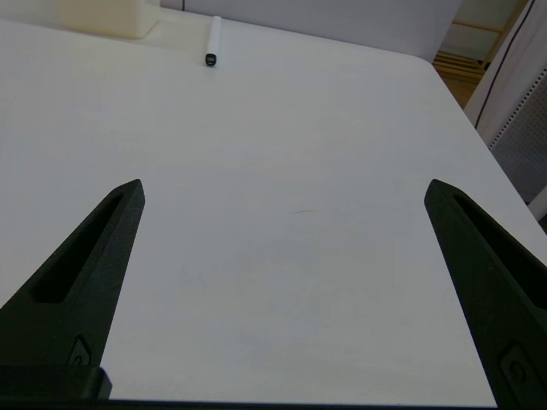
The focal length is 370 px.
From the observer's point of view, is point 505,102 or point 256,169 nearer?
point 256,169

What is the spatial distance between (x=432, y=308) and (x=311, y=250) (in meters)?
0.079

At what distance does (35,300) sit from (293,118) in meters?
0.325

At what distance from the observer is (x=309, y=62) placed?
1.677 ft

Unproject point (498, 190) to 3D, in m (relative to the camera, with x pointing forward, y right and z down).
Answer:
(0.347, 0.204, -0.013)

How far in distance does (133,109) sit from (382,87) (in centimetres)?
32.3

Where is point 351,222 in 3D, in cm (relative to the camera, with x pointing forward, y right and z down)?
(27.0, 5.6, 1.3)

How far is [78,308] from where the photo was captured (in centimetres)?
7.7

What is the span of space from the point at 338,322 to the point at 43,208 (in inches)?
7.42

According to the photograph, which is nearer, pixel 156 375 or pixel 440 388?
pixel 156 375

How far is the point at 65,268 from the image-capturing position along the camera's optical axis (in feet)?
0.282

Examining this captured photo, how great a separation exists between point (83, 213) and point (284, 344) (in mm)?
144

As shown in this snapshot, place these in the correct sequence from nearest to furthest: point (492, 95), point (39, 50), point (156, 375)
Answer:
point (156, 375) → point (39, 50) → point (492, 95)

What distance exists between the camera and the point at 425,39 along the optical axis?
59.1 cm

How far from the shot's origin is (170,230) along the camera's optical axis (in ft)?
0.739

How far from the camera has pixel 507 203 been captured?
0.335 meters

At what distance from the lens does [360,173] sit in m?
0.321

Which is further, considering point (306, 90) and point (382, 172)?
point (306, 90)

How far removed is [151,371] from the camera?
160 millimetres

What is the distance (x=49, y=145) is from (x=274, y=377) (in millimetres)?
230

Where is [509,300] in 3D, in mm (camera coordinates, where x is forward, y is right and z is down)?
(85, 52, 21)

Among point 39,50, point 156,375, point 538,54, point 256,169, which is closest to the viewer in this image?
point 156,375

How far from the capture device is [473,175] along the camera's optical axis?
359mm
